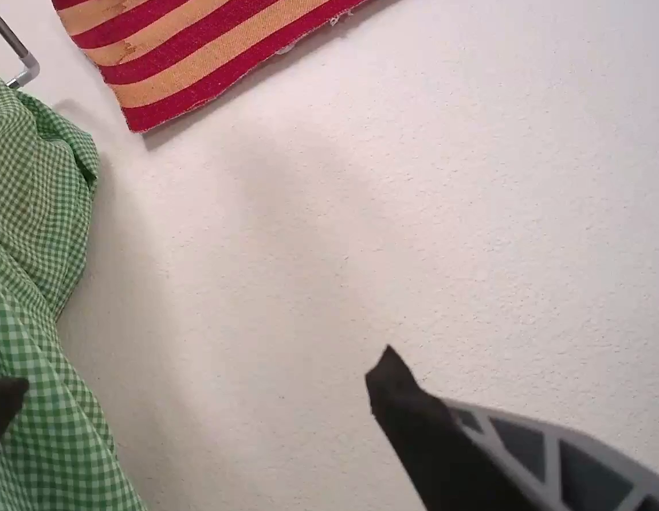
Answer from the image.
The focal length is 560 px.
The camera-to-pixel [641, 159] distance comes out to four hundred ninety-one millimetres.
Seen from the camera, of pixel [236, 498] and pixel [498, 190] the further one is pixel [498, 190].
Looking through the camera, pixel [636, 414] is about three hundred ninety-four millimetres away.
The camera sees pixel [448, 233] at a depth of four hundred eighty-one millimetres.
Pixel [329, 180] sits five hundred twenty-two millimetres from the camera.
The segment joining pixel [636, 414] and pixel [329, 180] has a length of three hundred one millimetres.
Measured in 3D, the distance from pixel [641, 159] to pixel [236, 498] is four hundred twenty-five millimetres.
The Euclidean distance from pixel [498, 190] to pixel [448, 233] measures sixty millimetres.
